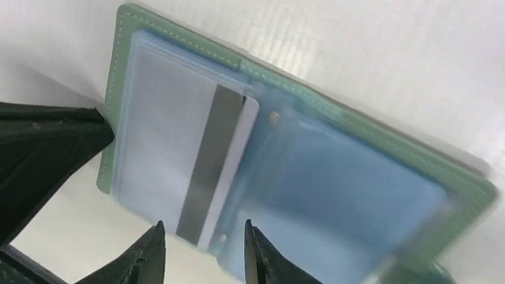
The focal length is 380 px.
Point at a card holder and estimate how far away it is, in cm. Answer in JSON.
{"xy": [227, 143], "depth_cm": 16.7}
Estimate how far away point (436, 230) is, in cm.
14.7
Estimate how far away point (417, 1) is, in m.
0.118
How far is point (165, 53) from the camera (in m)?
0.165
